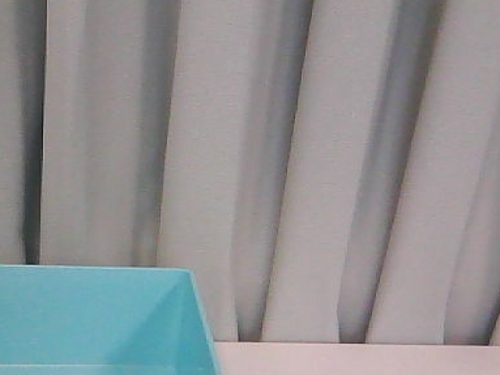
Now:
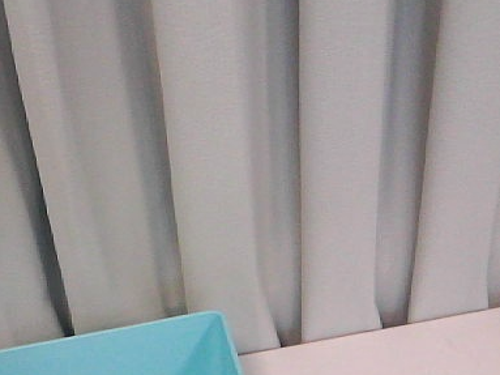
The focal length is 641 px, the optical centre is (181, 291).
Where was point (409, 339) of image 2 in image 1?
[364, 356]
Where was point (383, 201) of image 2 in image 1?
[359, 211]
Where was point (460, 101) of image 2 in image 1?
[443, 122]
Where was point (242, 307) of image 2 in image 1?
[209, 289]
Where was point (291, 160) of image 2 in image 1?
[282, 148]
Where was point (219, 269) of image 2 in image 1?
[195, 243]
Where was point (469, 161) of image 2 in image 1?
[443, 186]
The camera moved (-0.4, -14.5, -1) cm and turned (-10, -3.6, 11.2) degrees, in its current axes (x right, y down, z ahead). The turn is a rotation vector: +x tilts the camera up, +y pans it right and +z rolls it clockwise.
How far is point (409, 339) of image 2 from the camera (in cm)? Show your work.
In image 1: (364, 356)
Lens distortion: small
With the camera's turn undone = (364, 356) rotated by (10, 3.6, -11.2) degrees = (407, 203)
Shift in y = 203 − 339 = -136 px
Pixels from centre = 203 − 291 = -88 px
Depth = (focal length × move down − pixels from centre × move ahead) / shift = (641 × (-14.5) − (-88) × (-1)) / (-136) = (-9294.5 − 88) / (-136) = -9382.5 / (-136) = 69.0 cm
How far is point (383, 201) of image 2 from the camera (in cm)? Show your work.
In image 1: (359, 211)
Lens distortion: small
With the camera's turn undone = (359, 211) rotated by (10, 3.6, -11.2) degrees = (380, 52)
Shift in y = 52 − 201 = -149 px
Pixels from centre = 52 − 291 = -239 px
Depth = (focal length × move down − pixels from centre × move ahead) / shift = (641 × (-14.5) − (-239) × (-1)) / (-149) = (-9294.5 − 239) / (-149) = -9533.5 / (-149) = 64.0 cm
